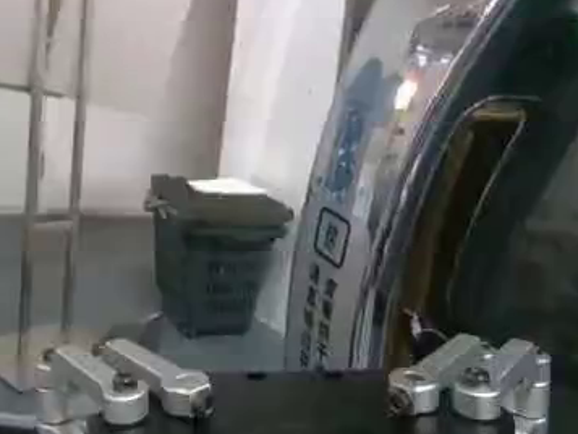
Prompt: Work out how far the point at [106, 164] is from the camera's viewpoint. In meters, please.
Response: 2.9 m.

Prompt: From where this photo was taken, how far away is the point at [4, 164], in meters?
Response: 2.7 m.

Prompt: Compute the depth of the point at [255, 272] in camera coordinates. In meters, please.
Response: 1.5 m.

